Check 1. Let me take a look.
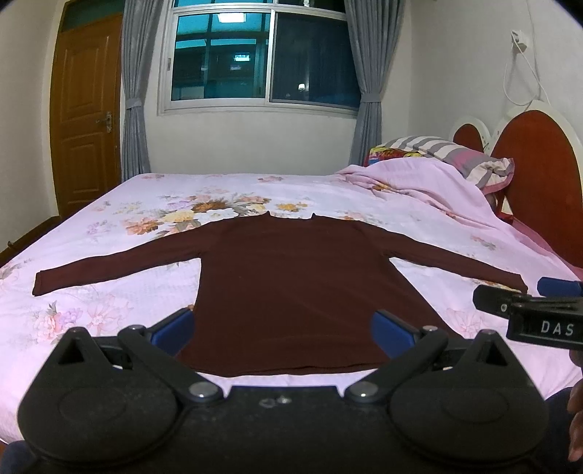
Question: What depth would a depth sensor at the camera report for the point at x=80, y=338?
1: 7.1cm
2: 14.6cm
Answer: 1

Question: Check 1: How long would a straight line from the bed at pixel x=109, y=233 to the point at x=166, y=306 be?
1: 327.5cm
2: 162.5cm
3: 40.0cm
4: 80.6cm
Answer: 3

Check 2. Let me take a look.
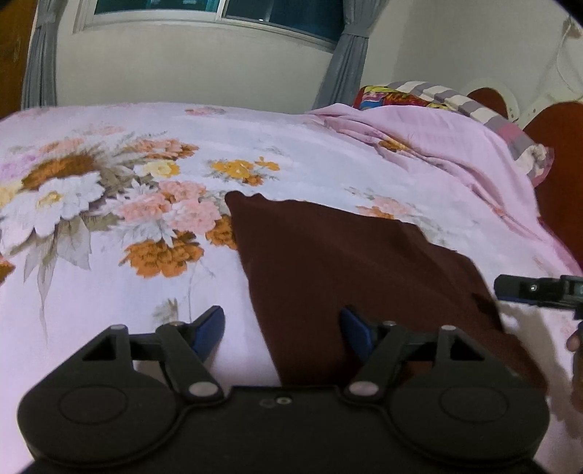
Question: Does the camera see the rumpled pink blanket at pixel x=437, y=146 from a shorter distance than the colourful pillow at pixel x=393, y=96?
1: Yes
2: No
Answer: 1

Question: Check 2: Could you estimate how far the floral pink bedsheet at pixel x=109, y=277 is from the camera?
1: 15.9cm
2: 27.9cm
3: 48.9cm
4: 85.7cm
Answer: 1

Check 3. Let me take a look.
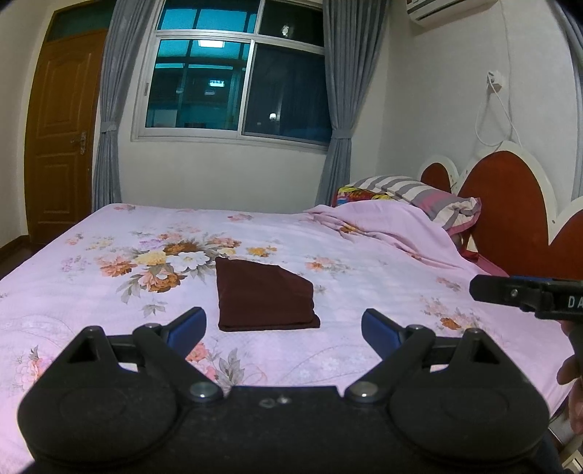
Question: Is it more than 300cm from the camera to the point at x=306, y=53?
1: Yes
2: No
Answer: 2

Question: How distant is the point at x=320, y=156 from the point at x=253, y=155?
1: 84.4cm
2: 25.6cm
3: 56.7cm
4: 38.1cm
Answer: 3

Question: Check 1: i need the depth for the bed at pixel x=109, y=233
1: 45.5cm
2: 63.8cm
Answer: 2

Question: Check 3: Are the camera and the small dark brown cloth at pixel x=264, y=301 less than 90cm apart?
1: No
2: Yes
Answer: 2

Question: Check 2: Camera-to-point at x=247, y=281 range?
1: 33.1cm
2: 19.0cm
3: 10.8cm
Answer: 2

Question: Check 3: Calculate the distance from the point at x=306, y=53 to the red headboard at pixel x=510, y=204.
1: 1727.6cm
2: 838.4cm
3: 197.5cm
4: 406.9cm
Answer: 3

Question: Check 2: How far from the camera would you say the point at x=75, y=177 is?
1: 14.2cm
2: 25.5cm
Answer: 2

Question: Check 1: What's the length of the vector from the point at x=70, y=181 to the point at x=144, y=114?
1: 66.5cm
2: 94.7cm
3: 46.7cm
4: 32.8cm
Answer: 2

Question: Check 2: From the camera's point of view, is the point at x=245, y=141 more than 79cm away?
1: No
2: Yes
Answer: 1

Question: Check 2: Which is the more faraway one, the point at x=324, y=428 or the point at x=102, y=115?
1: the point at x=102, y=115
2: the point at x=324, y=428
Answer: 1

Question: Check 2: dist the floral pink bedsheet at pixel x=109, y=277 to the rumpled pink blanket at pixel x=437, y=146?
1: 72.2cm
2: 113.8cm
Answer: 1

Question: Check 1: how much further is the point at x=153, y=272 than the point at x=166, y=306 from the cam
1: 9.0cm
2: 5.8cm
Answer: 1

